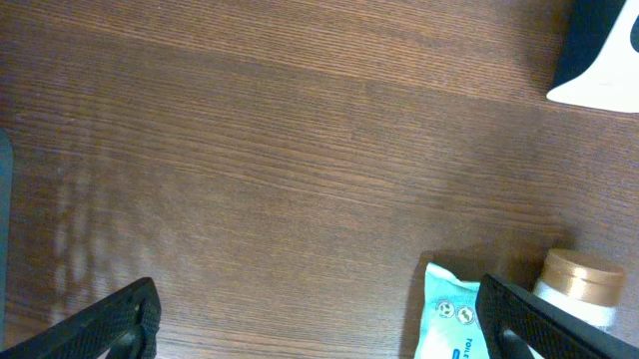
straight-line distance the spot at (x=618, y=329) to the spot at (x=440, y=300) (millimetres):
174
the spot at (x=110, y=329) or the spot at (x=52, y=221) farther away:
spot at (x=52, y=221)
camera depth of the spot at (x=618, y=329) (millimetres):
293
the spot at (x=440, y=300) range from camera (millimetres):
274
